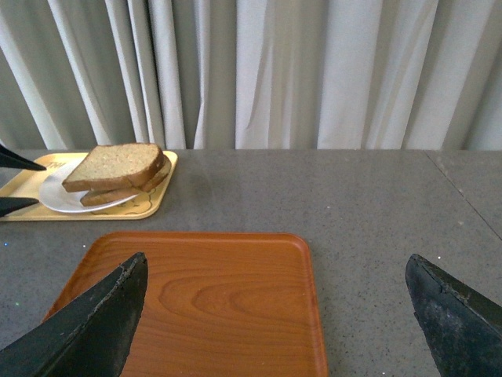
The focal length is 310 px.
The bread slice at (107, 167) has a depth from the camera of 501 millimetres.
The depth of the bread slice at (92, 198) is 487 millimetres.
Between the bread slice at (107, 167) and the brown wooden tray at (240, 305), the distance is 308 millimetres.
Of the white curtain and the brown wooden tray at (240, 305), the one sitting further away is the white curtain.
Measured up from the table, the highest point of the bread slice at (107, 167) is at 82 millimetres.
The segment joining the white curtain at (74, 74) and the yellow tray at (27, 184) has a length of 237 millimetres.
